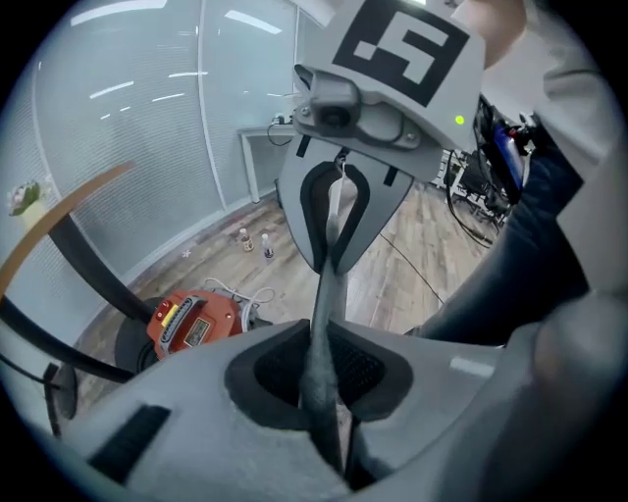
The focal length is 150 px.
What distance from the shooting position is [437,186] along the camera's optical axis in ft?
8.79

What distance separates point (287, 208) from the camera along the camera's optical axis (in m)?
0.12

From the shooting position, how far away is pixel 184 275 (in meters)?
0.79

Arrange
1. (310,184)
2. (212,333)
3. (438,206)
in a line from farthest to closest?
1. (438,206)
2. (212,333)
3. (310,184)

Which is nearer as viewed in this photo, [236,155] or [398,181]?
[398,181]

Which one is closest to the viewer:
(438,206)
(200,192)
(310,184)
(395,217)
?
(310,184)

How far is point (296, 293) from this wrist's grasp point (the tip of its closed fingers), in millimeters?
706

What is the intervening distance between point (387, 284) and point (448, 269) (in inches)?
25.85

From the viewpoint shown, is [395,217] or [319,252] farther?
[395,217]

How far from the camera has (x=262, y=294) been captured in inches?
29.88

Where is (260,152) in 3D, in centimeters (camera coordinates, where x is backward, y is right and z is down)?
(-129.9, -54.1, -95.8)

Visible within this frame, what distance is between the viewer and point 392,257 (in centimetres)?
101.5

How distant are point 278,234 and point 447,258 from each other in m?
1.47

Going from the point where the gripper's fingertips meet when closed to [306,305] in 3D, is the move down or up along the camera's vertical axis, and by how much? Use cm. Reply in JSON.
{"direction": "down", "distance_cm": 25.0}

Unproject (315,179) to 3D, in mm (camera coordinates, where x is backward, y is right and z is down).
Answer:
(-108, 1, -52)

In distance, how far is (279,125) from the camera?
0.83m

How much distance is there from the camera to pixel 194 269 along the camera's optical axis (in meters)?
0.83

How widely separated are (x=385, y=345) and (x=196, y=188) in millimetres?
1421

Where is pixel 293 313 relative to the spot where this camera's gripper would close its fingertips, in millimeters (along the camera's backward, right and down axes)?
(-589, -109, 280)

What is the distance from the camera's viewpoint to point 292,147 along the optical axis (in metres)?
0.10

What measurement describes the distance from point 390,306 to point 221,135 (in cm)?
171.7

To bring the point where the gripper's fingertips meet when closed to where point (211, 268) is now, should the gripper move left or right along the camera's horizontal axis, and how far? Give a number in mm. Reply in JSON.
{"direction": "left", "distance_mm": 680}

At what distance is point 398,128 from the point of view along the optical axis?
6.4 cm

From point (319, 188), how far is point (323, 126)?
1.95 inches

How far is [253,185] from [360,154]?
1.56m

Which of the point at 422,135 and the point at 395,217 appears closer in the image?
the point at 422,135

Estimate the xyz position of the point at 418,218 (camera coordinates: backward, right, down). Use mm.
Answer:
(-1485, 1205, -333)
